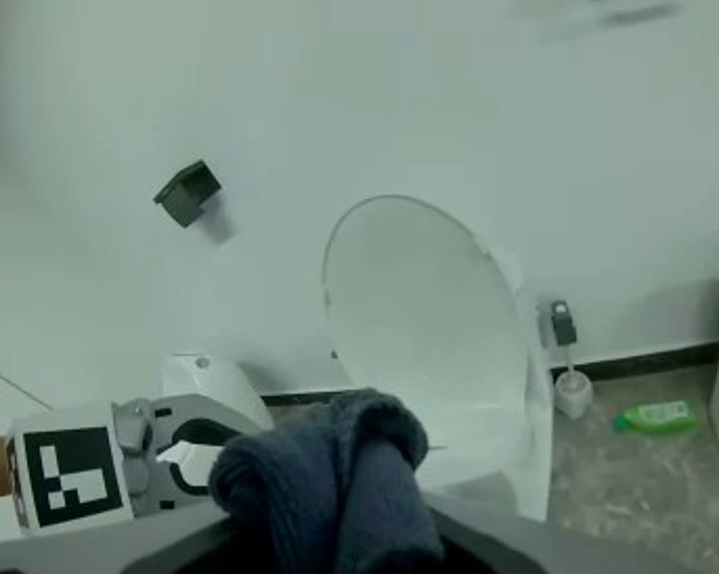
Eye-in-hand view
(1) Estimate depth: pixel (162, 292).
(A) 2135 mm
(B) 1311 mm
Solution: B
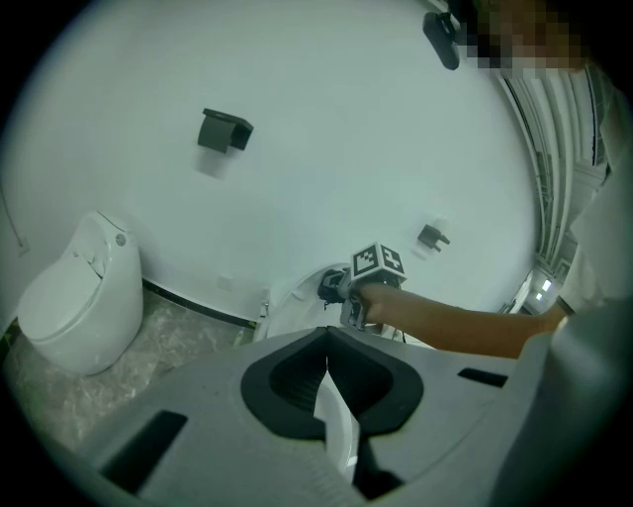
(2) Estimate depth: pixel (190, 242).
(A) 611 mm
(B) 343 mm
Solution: A
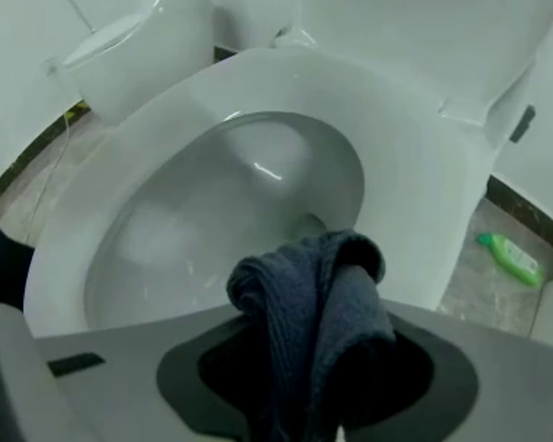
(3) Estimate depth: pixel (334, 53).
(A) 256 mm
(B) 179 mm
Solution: A
